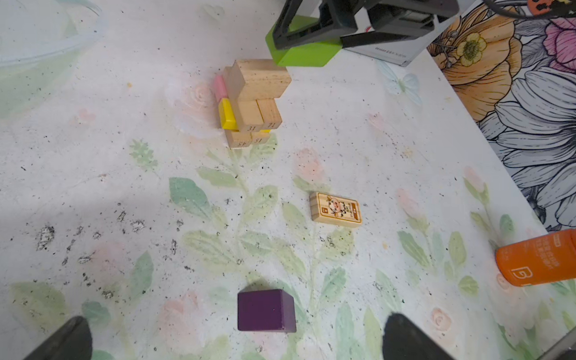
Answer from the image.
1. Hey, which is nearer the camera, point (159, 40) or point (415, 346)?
Point (415, 346).
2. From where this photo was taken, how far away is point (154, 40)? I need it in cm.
34.9 centimeters.
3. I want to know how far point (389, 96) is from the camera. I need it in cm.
55.6 centimeters.
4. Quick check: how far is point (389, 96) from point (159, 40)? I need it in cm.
39.2 centimeters.
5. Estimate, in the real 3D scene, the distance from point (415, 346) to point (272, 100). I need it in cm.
28.7 centimeters.
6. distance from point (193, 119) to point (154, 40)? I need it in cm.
11.6 centimeters.
